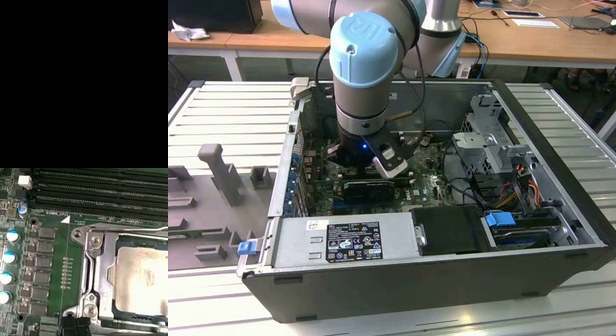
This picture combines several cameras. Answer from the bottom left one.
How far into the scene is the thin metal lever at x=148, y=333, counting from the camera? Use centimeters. 17.8 centimeters
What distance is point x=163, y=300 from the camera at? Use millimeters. 176 millimeters
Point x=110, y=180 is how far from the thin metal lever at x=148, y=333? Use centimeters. 10.9 centimeters
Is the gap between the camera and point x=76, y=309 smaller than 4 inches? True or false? False
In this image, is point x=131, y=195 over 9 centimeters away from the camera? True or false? True
